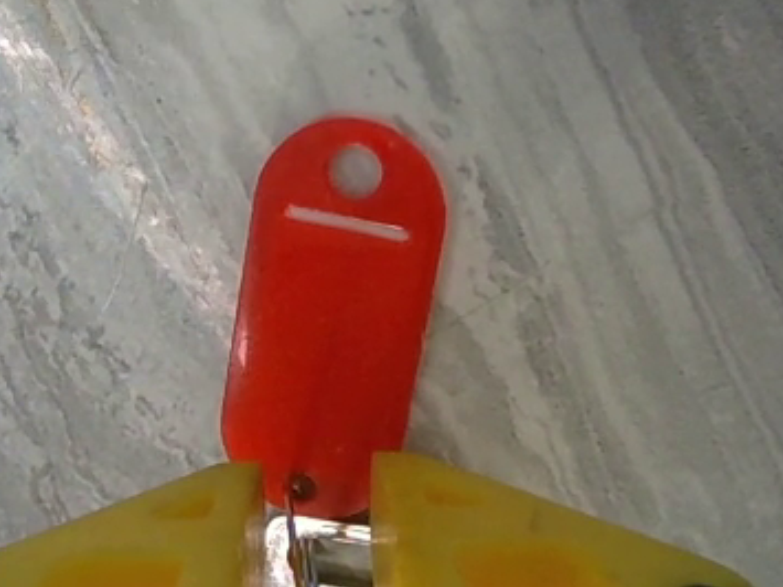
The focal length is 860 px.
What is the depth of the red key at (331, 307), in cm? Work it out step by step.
Physical size ~ 4.9 cm
Edge pixels: (295, 510), (366, 119)
Apparent size = sqrt((366 - 295)**2 + (510 - 119)**2) = 397 px
Depth = focal length * physical size / apparent size = 860 * 4.9 / 397 = 10.6 cm
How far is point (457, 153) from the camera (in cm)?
9.6
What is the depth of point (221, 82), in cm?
10.1
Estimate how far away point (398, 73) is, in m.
0.10
